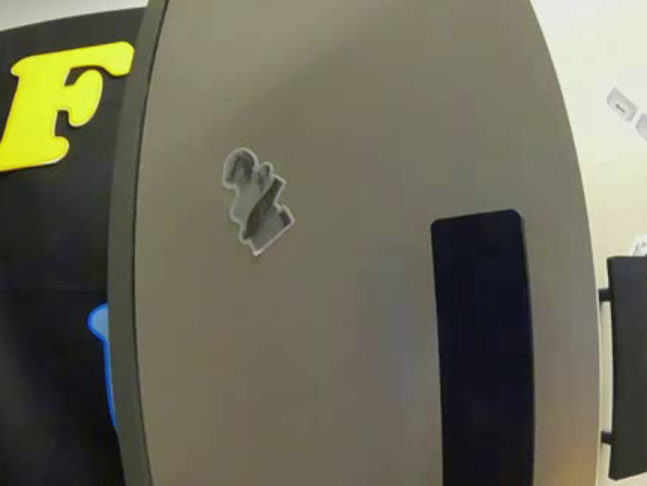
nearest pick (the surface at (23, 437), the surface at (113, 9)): surface at (23, 437)
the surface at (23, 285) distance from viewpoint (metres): 0.695
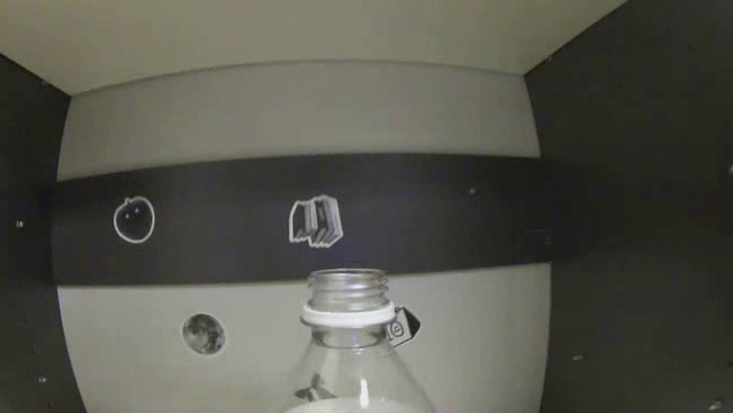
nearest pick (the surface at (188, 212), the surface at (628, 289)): surface at (628, 289)
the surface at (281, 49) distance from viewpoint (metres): 0.308
